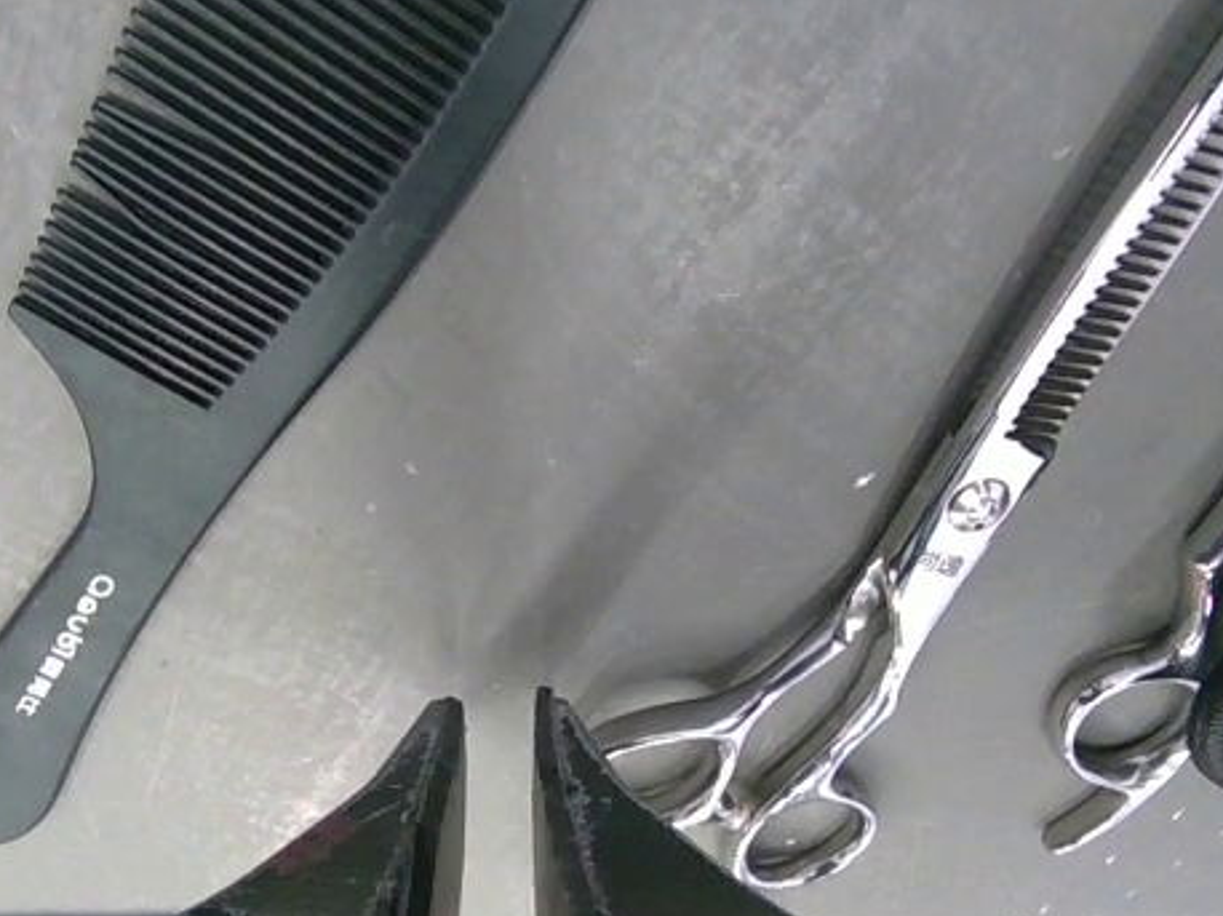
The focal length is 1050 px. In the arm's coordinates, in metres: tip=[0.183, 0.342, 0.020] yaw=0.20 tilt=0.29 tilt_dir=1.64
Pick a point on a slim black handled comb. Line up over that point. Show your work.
Slim black handled comb: at (316, 86)
Going straight down, the gripper lands at: (498, 682)
Error right in the image: about -0.019 m
Error up in the image: about 0.081 m
Image right, in the arm's axes = (cos(yaw), sin(yaw)) = (cos(0.20), sin(0.20)) = (0.980, 0.199)
Image up, in the arm's axes = (-sin(yaw), cos(yaw)) = (-0.199, 0.980)
Move = error right * image right + error up * image up = -0.019 * (0.980, 0.199) + 0.081 * (-0.199, 0.980) = (-0.035, 0.076) m
New position = tip + move = (0.183, 0.342) + (-0.035, 0.076) = (0.148, 0.418) m
Length of the move = sqrt((-0.035)^2 + 0.076^2) = 0.084 m
Lined up already (within 0.02 m)? 0.084 >= 0.02, so no
